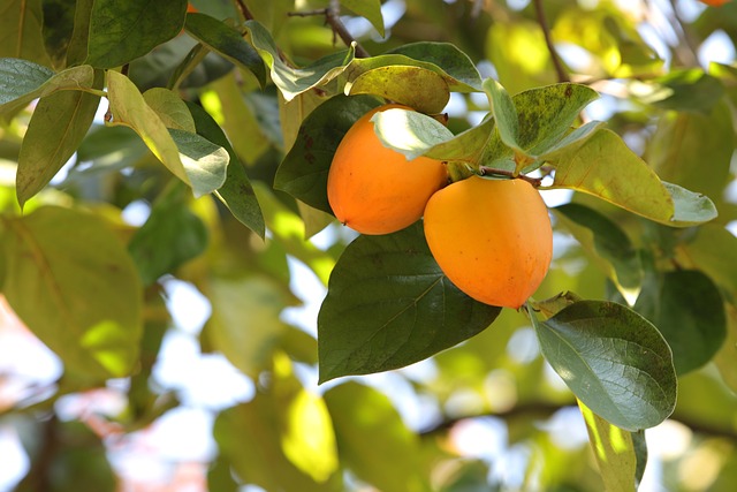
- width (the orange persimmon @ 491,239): 0.065 m
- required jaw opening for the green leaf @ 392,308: 0.073 m
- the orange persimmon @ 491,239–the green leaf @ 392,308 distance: 0.125 m
